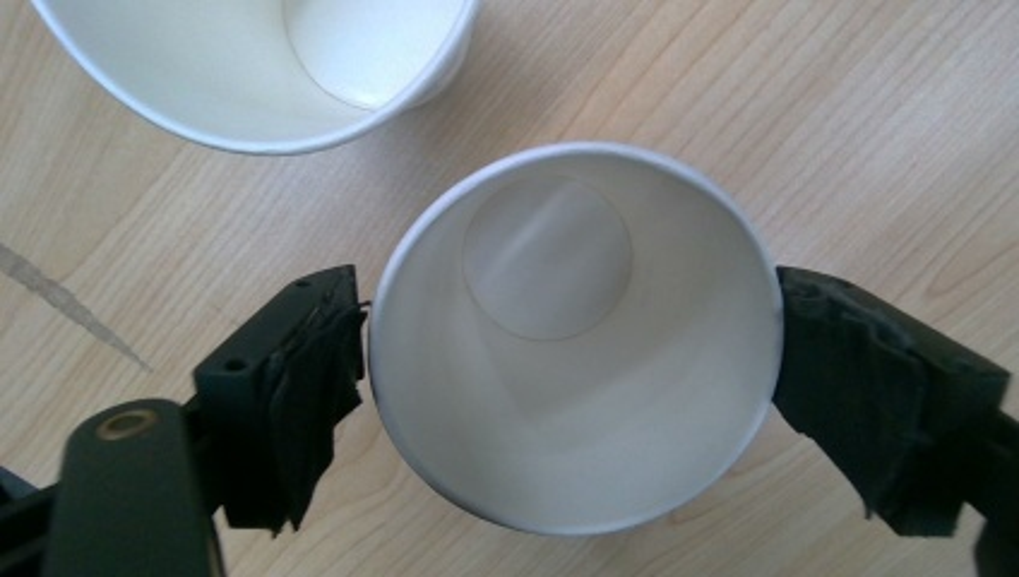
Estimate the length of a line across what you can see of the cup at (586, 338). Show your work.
True span ≈ 6.6 cm
Edges: (371, 321), (780, 355)
Span in the image = √((780 - 371)² + (355 - 321)²) = 410 px
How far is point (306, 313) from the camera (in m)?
0.07
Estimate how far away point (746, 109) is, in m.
0.15
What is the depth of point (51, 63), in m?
0.15
